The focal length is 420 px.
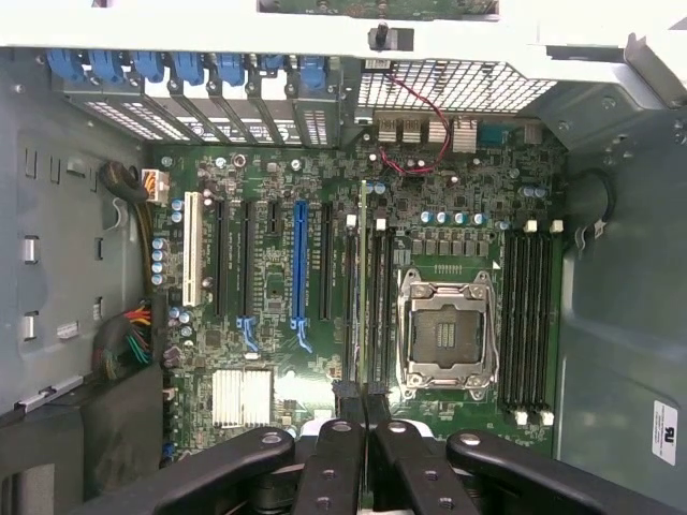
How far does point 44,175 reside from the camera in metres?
0.217

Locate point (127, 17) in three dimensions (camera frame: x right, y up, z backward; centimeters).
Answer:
(-9.0, 10.2, -17.5)

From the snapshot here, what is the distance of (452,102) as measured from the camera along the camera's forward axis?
0.274 meters

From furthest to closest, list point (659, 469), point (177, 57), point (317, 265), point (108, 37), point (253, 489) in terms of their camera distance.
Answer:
point (317, 265) > point (659, 469) > point (177, 57) > point (108, 37) > point (253, 489)

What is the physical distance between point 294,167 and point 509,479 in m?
0.276

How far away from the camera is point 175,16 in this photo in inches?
6.88

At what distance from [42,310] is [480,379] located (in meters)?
0.295

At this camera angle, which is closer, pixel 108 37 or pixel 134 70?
pixel 108 37

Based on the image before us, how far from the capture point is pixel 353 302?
1.084 feet

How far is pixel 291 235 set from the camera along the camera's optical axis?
1.082 feet

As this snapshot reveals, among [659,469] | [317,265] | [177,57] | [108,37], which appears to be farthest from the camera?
[317,265]

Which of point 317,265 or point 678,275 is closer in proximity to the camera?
point 678,275

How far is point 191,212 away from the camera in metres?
0.315

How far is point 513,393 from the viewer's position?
0.331 m

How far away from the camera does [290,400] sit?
1.095ft

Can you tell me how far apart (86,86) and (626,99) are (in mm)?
271

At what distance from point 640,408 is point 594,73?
7.47 inches

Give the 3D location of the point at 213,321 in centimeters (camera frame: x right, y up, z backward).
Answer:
(-10.2, -4.6, -33.1)

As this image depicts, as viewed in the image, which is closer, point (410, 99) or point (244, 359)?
point (410, 99)

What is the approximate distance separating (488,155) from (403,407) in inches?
8.26

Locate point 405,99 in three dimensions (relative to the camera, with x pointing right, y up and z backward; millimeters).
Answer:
(40, 106, -273)

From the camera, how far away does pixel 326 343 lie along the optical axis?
1.091 ft
